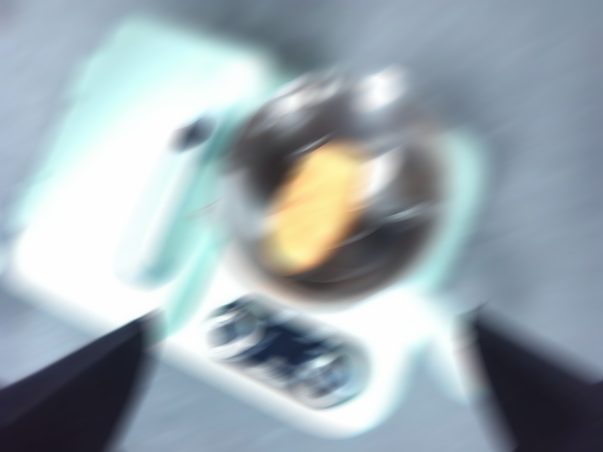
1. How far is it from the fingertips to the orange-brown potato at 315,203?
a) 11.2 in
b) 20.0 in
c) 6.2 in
c
